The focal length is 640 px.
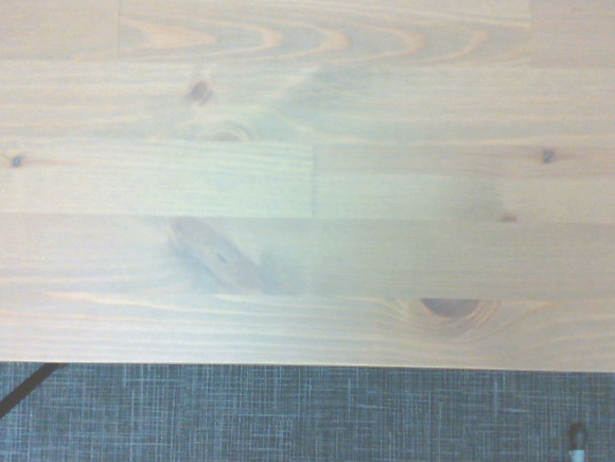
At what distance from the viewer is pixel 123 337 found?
1.302ft

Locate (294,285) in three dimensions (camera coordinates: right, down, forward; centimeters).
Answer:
(-0.8, 3.3, 39.5)

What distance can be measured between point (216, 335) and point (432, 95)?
198mm

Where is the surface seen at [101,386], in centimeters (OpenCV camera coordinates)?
(-36.6, 27.5, 115.7)

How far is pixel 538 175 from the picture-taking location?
38.6cm

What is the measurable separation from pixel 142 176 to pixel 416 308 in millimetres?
187

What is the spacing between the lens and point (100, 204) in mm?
401

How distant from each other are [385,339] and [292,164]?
0.397 feet

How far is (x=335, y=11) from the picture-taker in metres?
0.398

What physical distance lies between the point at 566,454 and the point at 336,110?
0.997m

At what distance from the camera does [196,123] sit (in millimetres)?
399

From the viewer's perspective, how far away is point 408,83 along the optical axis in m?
0.396

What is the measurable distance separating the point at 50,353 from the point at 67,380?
0.831 metres

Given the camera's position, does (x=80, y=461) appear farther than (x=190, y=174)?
Yes

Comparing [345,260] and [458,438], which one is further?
[458,438]

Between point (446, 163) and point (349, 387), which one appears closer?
point (446, 163)

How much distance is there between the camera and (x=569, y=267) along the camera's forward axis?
385 millimetres

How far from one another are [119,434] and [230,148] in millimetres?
907

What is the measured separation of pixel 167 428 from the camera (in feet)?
3.789

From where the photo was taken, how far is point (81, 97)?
39.8cm

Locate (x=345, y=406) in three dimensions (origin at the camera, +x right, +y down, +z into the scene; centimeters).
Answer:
(6.7, 31.2, 115.7)
